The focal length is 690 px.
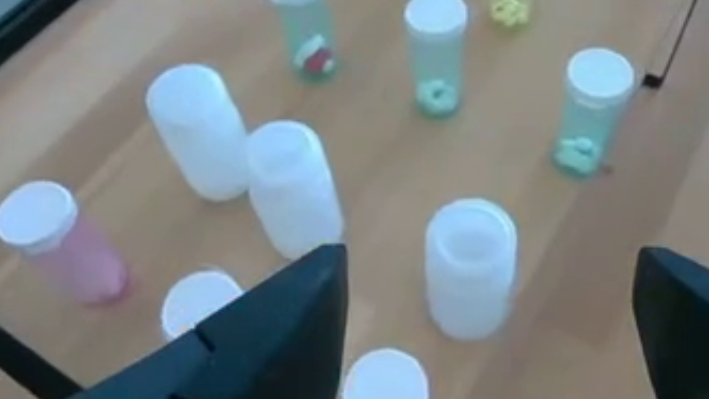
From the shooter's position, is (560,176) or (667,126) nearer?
(560,176)

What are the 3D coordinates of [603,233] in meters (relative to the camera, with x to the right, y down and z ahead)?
(0.169, 0.023, 0.454)

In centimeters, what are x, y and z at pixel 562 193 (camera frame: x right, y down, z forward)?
(9.6, -0.3, 30.9)

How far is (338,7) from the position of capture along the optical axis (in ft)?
1.264

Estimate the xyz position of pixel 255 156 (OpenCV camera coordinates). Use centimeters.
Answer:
(-3.6, -1.6, 26.4)

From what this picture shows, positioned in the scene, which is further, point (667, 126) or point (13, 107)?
point (13, 107)

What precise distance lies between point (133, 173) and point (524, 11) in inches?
8.46

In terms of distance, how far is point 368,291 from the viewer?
0.295 m

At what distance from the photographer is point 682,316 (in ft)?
0.279

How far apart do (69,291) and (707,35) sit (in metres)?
0.503

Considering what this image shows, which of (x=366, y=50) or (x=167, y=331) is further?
(x=366, y=50)

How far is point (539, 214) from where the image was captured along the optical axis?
30.5cm

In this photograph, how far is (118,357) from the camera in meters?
0.294

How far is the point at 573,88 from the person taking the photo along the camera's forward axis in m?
0.268

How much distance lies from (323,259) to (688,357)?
0.051 metres

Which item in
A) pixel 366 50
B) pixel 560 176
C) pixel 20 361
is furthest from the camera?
pixel 366 50

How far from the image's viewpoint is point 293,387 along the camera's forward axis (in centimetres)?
8.1

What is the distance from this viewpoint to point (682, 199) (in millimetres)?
461

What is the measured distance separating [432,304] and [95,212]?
0.539ft

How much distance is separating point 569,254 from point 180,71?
28.2 centimetres

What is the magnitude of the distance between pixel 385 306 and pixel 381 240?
0.103ft

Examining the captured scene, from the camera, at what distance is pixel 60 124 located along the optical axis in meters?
0.550

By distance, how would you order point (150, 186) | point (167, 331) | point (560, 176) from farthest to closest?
point (150, 186) > point (560, 176) > point (167, 331)
